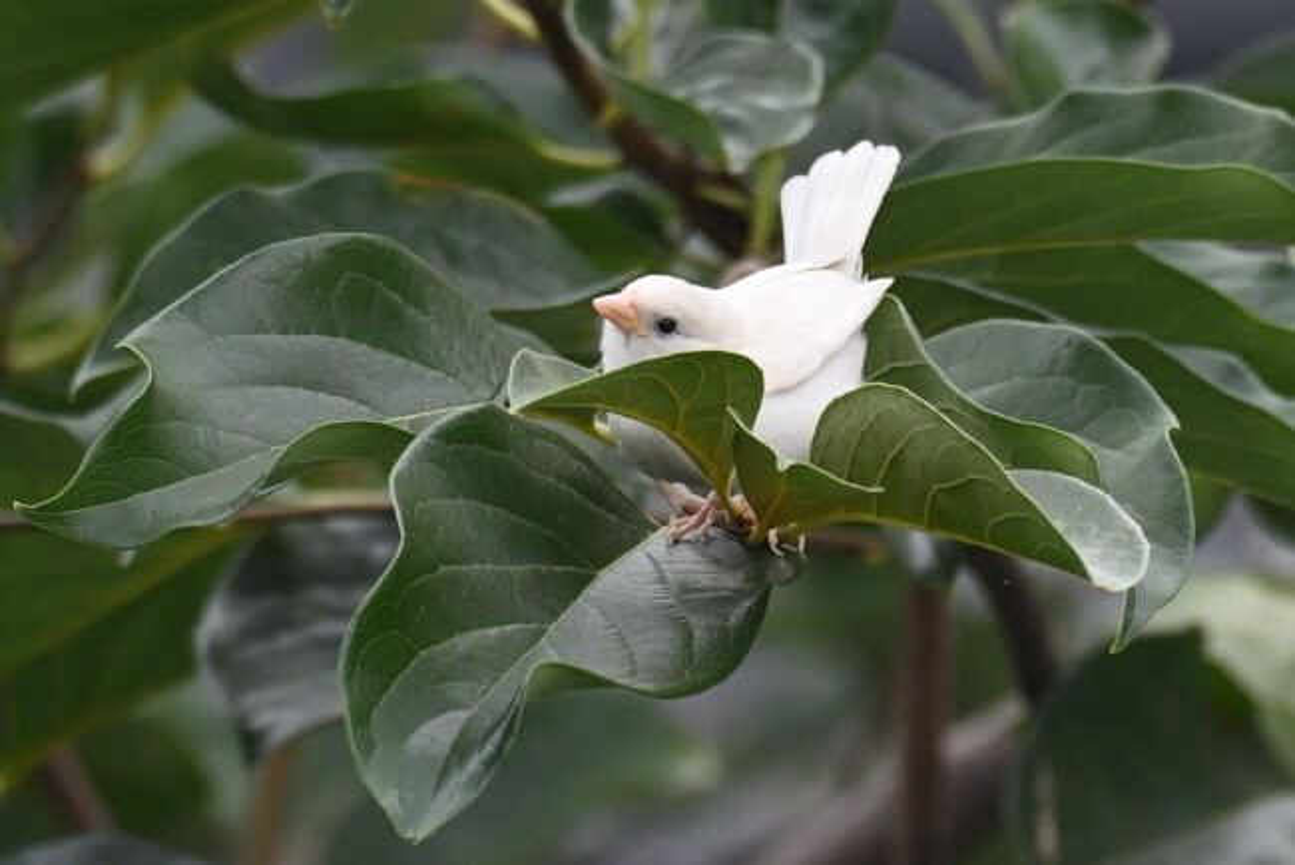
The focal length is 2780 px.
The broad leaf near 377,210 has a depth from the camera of 36 in.
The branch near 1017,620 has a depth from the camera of 43 in.
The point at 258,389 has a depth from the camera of 29 in.
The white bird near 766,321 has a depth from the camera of 30 in.
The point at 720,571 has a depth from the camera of 29 in.
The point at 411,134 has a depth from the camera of 40 in.
